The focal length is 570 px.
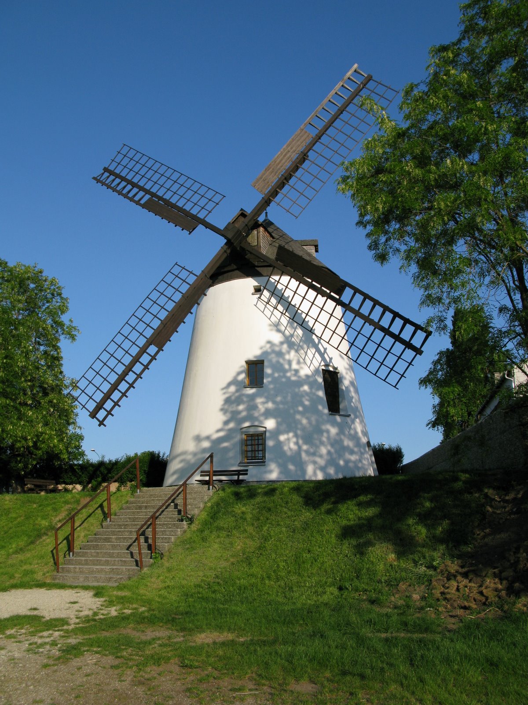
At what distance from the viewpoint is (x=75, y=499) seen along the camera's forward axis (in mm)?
18328

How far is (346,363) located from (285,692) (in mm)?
14317

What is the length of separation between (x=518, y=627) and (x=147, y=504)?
11437 millimetres

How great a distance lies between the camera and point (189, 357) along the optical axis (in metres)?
20.3

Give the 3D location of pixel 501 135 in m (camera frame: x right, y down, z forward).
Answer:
(4.96, -4.51, 11.86)

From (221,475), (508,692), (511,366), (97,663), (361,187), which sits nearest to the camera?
(508,692)

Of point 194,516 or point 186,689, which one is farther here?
point 194,516

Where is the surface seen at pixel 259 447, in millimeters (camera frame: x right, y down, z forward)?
(-130, 2939, 17641)

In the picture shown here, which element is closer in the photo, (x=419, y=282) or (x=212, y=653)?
(x=212, y=653)

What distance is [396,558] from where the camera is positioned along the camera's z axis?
11.3m

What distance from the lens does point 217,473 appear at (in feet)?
56.2

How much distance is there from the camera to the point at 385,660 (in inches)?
265

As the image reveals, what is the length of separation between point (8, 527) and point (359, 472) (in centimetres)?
1093

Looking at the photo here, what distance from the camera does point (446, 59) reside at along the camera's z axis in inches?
509

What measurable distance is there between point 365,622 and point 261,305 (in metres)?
11.9

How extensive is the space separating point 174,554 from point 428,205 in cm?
1007

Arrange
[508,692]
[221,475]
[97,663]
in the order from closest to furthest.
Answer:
[508,692], [97,663], [221,475]

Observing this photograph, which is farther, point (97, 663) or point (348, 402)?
point (348, 402)

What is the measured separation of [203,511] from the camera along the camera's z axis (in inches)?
610

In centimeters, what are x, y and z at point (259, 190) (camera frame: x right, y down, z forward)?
(-16, -556, 1950)

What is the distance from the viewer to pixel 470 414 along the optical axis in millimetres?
25750

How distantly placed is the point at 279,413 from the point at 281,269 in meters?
4.63

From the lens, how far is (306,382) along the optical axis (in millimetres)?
18312
